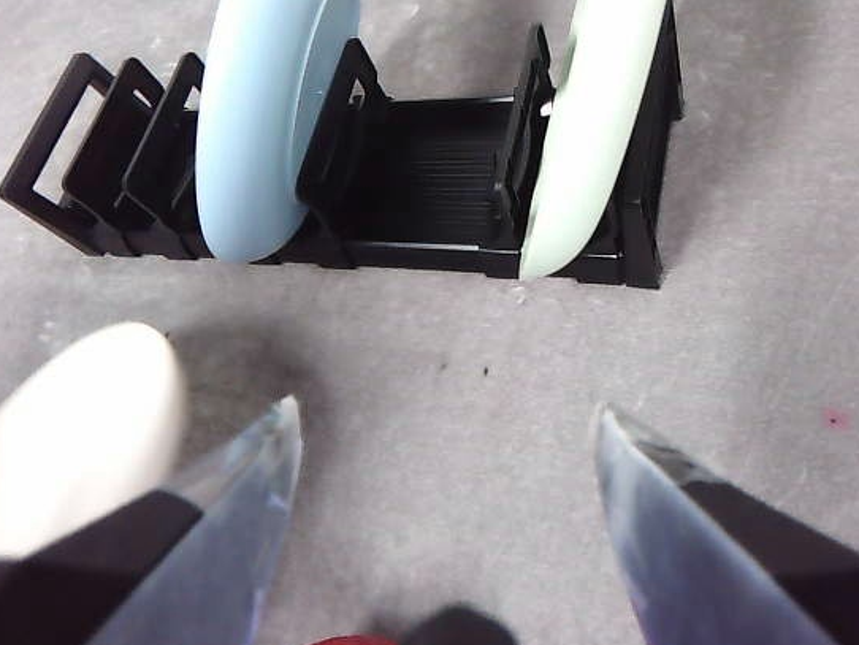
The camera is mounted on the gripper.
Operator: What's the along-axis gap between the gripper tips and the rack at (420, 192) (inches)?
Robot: Approx. 12.1 inches
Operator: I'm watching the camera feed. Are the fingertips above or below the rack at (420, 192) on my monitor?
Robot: Below
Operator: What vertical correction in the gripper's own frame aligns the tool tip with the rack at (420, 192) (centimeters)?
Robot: Down by 3.1 centimeters
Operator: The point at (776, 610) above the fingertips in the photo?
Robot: No
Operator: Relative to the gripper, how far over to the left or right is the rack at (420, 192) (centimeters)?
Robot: Left by 1.6 centimeters
